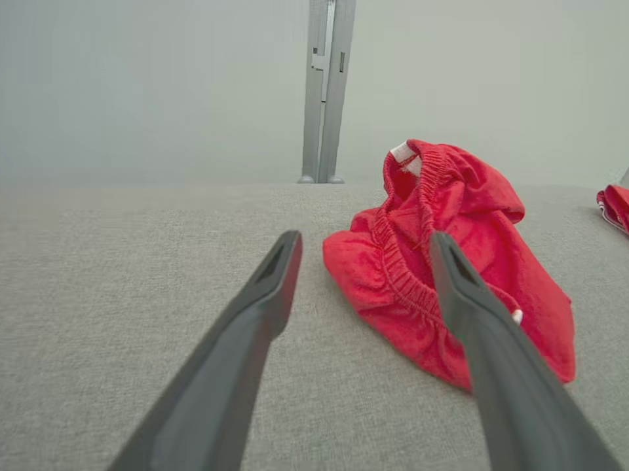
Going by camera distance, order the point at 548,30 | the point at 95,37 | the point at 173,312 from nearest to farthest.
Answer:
the point at 173,312, the point at 95,37, the point at 548,30

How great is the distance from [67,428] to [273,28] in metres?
0.612

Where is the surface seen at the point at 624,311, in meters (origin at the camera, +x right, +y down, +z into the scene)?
(0.284, 0.071, 0.255)

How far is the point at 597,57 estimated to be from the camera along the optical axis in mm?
654

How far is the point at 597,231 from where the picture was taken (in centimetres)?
37.1

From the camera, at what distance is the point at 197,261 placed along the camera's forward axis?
27.7 cm

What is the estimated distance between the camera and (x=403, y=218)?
0.744 feet

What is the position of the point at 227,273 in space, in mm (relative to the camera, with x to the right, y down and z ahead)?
(-69, 30, 267)

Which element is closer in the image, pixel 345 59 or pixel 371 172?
pixel 345 59

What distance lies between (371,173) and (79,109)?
590 millimetres

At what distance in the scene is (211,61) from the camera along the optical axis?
582 millimetres

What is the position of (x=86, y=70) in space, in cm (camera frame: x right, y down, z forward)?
(-39.1, -28.4, 56.7)

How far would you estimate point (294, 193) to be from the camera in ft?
1.318

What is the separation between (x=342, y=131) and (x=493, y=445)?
68.5 cm

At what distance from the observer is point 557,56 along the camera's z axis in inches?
25.37

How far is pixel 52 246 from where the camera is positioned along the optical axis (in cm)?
28.7

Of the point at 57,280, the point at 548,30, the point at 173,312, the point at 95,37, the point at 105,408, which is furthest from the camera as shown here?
the point at 548,30

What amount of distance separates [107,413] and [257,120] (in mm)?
576

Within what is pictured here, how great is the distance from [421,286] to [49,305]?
0.252 m

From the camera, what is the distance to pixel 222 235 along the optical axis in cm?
30.8

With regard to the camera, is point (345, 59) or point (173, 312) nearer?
point (173, 312)

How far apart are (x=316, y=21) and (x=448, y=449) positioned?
2.124 feet

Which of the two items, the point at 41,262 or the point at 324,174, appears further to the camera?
the point at 324,174
